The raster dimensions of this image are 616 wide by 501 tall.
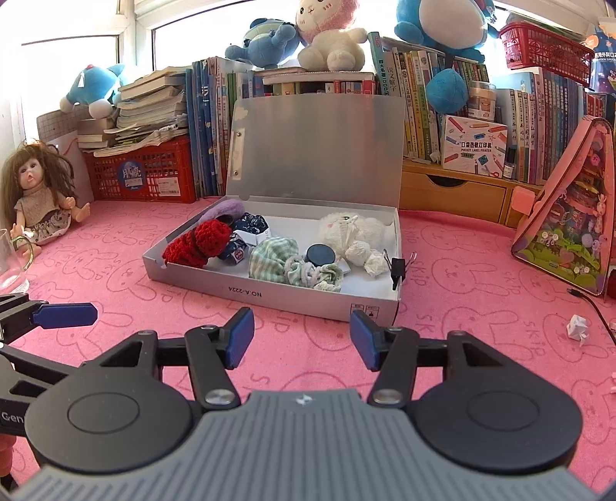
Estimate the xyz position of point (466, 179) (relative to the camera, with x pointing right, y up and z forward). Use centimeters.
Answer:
(28.2, 11.5, 43.6)

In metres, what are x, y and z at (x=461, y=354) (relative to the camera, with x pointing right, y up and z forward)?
(0.047, -0.032, 0.072)

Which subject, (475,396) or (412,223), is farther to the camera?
(412,223)

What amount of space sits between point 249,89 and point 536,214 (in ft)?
1.770

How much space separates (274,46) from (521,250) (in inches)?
22.42

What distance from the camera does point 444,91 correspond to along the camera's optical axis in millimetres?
384

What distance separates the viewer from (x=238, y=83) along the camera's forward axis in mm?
485

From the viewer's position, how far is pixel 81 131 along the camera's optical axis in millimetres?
556

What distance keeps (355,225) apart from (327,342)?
154mm

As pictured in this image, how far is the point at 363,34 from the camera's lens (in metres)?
0.426

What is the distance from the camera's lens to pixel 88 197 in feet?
2.085

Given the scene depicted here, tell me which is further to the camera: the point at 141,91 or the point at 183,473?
the point at 141,91

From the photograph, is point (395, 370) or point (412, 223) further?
point (412, 223)

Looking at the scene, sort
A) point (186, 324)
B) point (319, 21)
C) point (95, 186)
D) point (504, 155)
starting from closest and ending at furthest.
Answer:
point (186, 324)
point (504, 155)
point (319, 21)
point (95, 186)

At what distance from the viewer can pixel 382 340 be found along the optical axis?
91mm

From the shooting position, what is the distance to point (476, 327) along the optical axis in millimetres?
254

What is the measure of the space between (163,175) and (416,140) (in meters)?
0.532

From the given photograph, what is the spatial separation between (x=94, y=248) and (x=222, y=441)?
511mm

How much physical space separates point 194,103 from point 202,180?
16.6cm

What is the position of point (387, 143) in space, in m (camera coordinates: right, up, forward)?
(0.136, 0.167, 0.435)

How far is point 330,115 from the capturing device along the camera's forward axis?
1.505ft

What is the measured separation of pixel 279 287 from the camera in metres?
0.271

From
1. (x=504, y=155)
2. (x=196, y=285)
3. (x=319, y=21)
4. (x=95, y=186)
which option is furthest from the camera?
(x=95, y=186)
